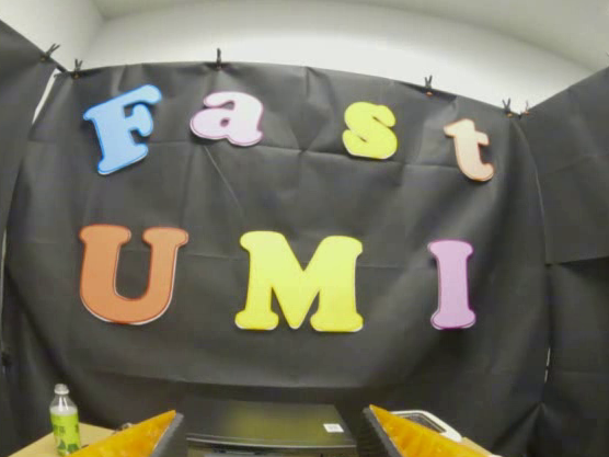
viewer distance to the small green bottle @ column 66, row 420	48.0 centimetres
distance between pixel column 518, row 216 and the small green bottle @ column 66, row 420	149.6 centimetres
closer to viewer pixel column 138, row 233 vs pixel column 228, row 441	Pixel column 228, row 441
